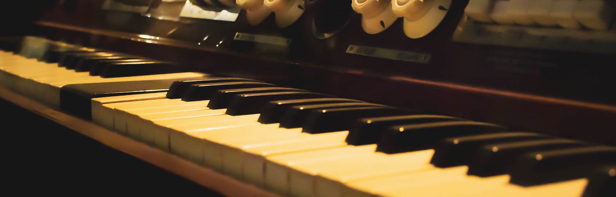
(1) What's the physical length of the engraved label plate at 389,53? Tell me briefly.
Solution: I'd guess 5 centimetres.
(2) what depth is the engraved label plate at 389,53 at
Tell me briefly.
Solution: The depth is 61 centimetres.
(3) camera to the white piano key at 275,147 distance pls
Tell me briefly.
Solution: Roughly 49 centimetres from the viewpoint.
